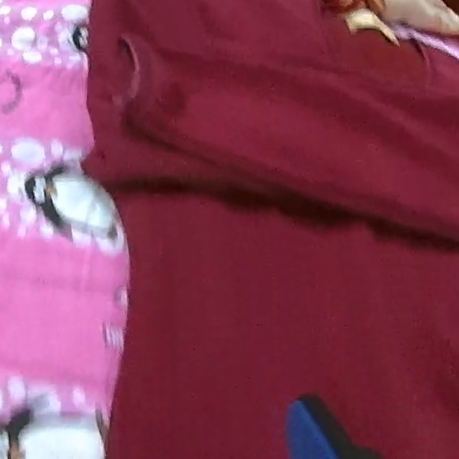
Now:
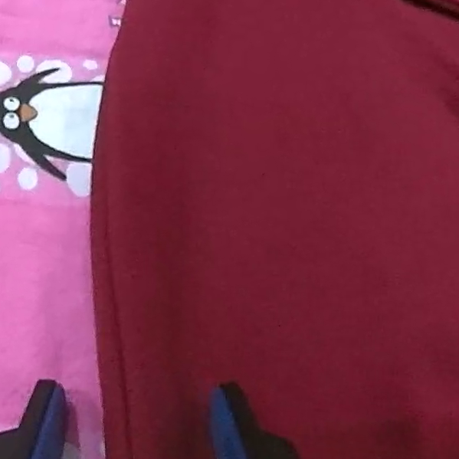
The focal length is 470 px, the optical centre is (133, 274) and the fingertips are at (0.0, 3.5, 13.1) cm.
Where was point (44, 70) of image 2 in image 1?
[34, 398]
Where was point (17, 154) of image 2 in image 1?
out of view
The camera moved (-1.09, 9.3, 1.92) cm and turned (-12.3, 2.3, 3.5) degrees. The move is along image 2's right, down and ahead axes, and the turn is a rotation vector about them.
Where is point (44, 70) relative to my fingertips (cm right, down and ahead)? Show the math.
Same point in image 1: (34, 398)
Lens distortion: too large to triangulate
Depth by eye: about 16.8 cm
Right of the camera: about -3.5 cm
Down from the camera: about -7.9 cm
Offset = (right, down, depth) - fingertips = (-3.5, -7.9, 16.8) - (0.0, 3.5, 13.1) = (-3.5, -11.4, 3.7) cm
Between the fingers? no
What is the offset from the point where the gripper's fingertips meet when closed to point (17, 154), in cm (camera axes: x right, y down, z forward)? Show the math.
Same point in image 1: out of view, so can't triangulate
Depth by eye: about 15.3 cm
Right of the camera: about -4.0 cm
Down from the camera: about -4.1 cm
Offset = (right, down, depth) - fingertips = (-4.0, -4.1, 15.3) - (0.0, 3.5, 13.1) = (-4.0, -7.6, 2.2) cm
Between the fingers? no
